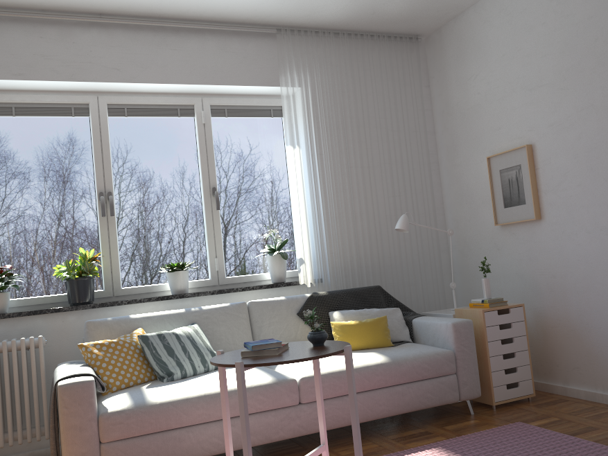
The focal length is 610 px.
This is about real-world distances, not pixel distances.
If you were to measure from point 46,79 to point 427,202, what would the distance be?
9.85 feet

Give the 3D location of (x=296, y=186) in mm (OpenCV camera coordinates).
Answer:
(-57, -319, 4677)

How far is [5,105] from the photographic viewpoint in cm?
426

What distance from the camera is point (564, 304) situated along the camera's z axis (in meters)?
4.05

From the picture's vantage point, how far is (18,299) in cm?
416

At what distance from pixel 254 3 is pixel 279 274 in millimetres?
1973

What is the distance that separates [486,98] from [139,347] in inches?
121

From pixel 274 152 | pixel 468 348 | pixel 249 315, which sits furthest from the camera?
pixel 274 152

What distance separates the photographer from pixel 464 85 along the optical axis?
486 cm

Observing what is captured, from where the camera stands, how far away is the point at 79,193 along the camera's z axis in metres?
4.40

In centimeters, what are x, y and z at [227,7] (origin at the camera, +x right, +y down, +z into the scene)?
(-54, -155, 435)

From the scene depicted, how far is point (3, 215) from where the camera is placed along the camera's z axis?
4.21 metres

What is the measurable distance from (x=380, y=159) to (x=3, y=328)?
117 inches

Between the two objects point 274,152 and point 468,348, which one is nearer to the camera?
point 468,348

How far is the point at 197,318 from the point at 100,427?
3.64ft

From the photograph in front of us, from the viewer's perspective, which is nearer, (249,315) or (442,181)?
(249,315)

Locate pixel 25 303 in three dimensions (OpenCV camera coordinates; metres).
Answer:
(-1.87, 0.51, 4.17)

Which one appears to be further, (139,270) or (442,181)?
(442,181)

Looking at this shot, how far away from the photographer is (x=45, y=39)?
4172mm

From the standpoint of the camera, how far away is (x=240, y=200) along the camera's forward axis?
15.9 feet

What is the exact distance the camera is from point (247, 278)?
15.6 ft

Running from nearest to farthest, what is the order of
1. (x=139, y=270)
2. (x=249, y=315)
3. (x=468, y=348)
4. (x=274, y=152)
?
1. (x=468, y=348)
2. (x=249, y=315)
3. (x=139, y=270)
4. (x=274, y=152)

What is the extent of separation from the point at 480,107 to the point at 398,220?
3.66 ft
